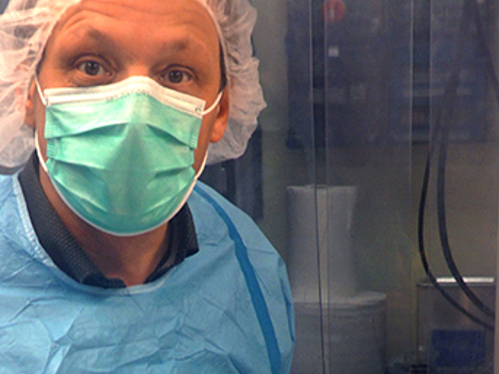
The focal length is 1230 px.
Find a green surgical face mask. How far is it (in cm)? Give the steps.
Pixel: (122, 152)
Edges: (45, 136), (204, 163)
Apparent size = √((204 − 45)² + (163 − 136)²) = 161 px
Real size ≈ 15.1 cm
Depth = focal length × real size / apparent size = 1230 × 15.1 / 161 = 115.4 cm
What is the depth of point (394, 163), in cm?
148.5
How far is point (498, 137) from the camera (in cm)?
148.4
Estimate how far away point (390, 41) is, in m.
1.450
